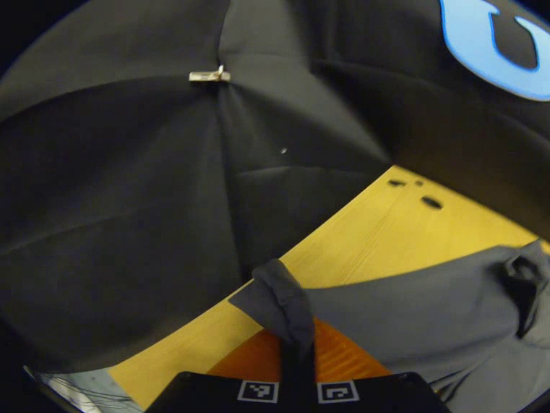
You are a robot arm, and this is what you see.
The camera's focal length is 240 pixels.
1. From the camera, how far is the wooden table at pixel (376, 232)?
35.8 centimeters
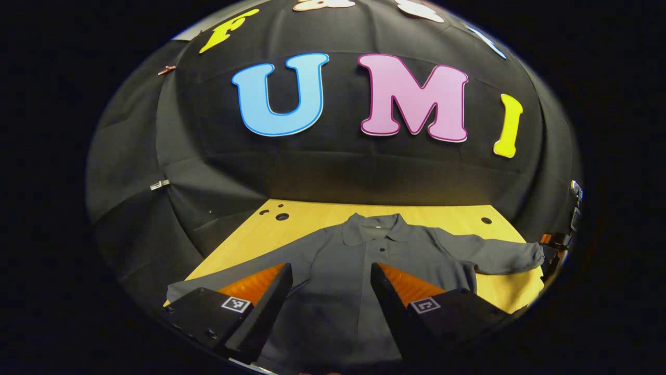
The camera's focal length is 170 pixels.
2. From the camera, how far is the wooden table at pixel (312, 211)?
64.7 centimeters
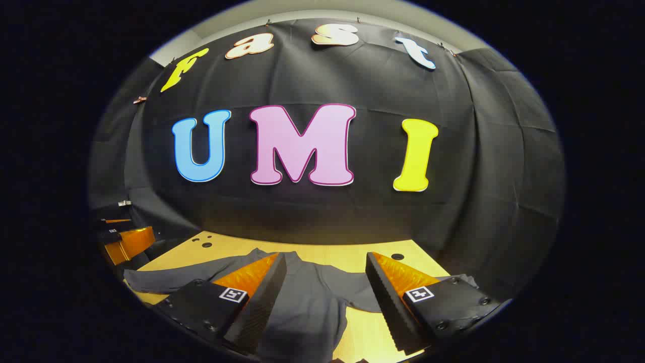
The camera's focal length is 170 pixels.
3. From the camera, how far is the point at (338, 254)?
59.1 centimeters
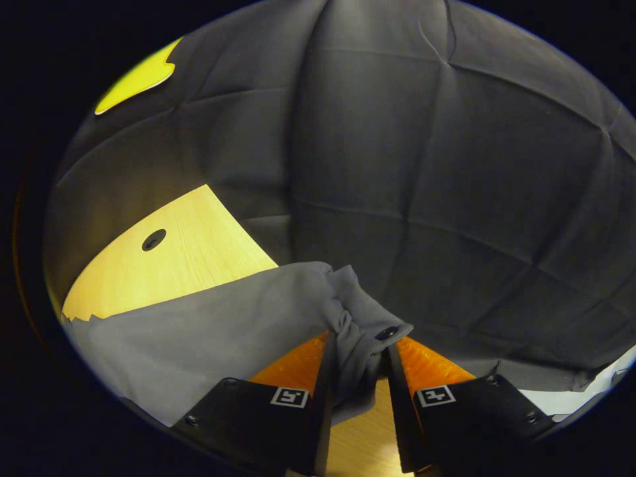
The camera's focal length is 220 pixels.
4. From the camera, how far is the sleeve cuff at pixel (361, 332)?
12.5 centimeters
